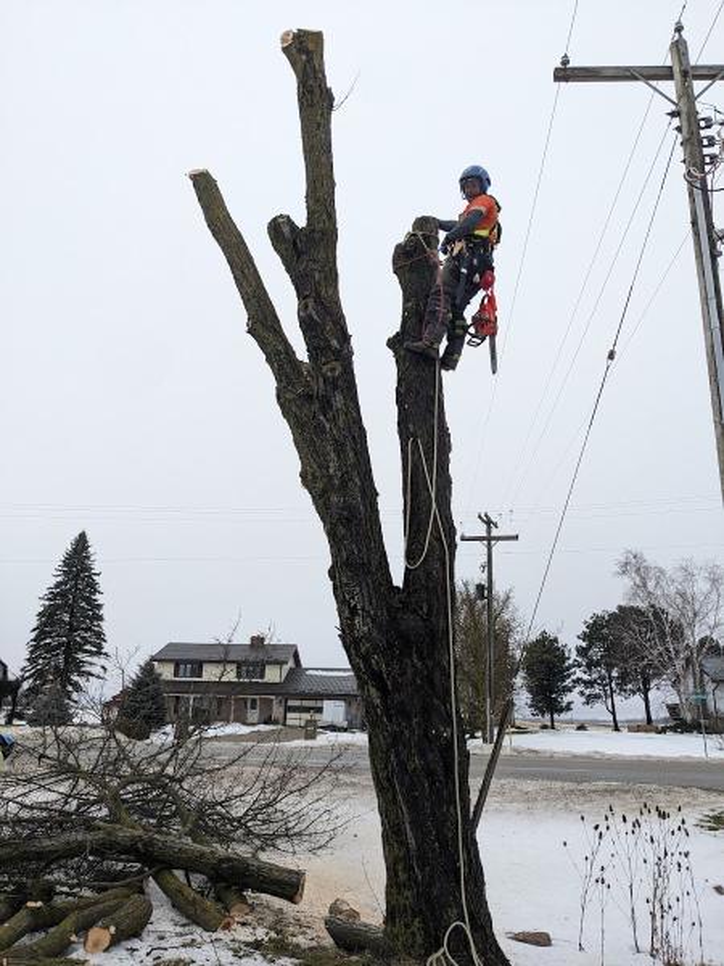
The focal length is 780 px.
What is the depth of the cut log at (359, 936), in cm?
443.4
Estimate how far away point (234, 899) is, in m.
5.168
